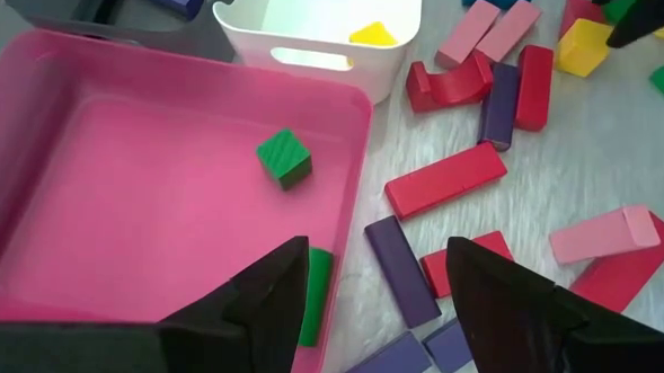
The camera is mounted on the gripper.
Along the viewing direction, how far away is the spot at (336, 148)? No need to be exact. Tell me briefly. Maybe 29 cm.
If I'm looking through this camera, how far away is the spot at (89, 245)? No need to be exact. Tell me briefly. 27 cm.
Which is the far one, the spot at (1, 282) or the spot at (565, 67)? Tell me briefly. My answer is the spot at (565, 67).
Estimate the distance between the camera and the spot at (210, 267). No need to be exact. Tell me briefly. Depth: 26 cm.
